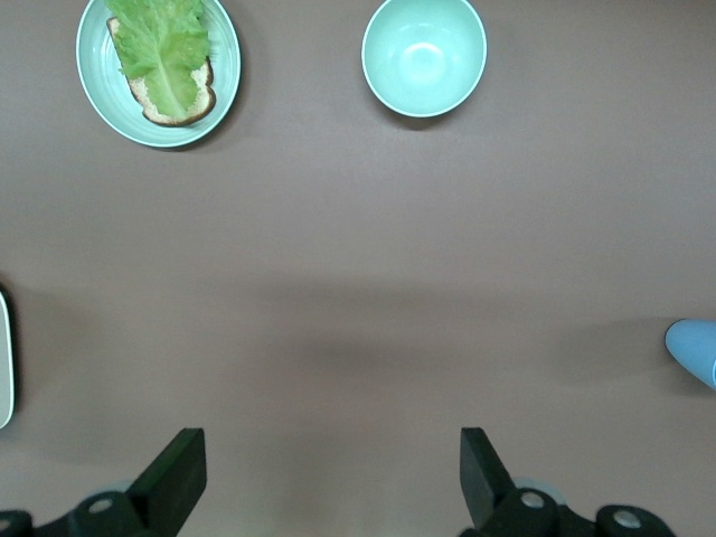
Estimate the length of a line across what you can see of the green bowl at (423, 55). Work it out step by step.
Physical span ≈ 13.8 cm
Edge pixels: (361, 58), (486, 58)
Apparent span = 486 - 361 = 125 px
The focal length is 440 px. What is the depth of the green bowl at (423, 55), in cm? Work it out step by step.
Depth = focal length * physical span / apparent span = 440 * 13.8 / 125 = 48.6 cm
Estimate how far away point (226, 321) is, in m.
0.596
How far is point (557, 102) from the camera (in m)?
0.521
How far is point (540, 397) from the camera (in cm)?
58.8
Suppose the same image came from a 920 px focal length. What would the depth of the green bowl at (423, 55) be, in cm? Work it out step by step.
Depth = focal length * physical span / apparent span = 920 * 13.8 / 125 = 101.6 cm
